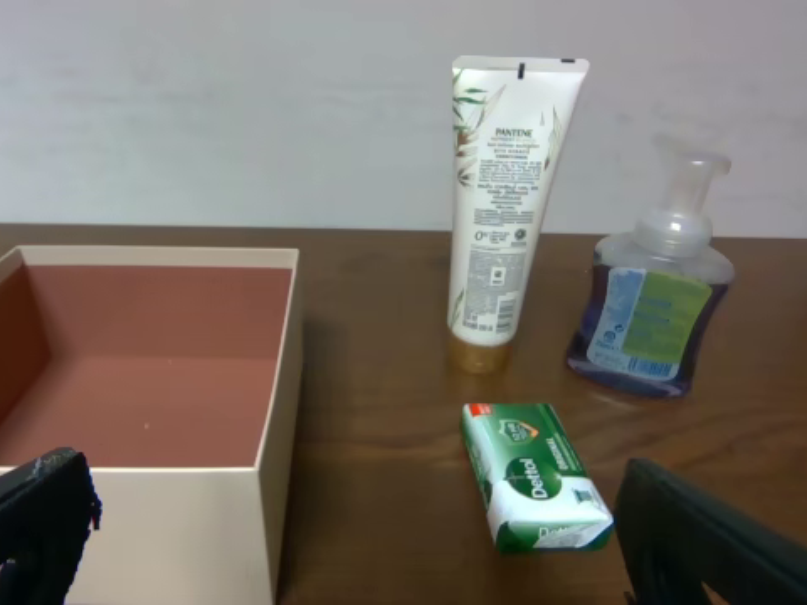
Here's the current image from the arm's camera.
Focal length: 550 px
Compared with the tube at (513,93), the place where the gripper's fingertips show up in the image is lower.
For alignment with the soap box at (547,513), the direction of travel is right.
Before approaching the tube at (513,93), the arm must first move 9.5cm to the right and 4.9cm up.
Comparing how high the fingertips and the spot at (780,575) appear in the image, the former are higher.
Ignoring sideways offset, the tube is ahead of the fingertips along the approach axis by 26.6cm.
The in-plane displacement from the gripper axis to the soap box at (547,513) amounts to 9.6cm to the right and 13.1cm down.
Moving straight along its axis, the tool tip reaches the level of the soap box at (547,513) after 12.5cm.
